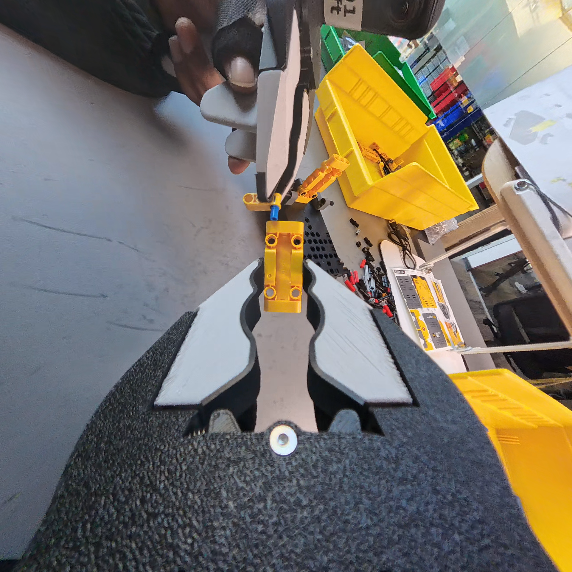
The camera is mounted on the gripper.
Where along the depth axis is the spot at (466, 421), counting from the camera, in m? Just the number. 0.059
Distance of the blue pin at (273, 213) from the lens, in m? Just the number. 0.144
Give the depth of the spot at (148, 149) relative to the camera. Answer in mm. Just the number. 191
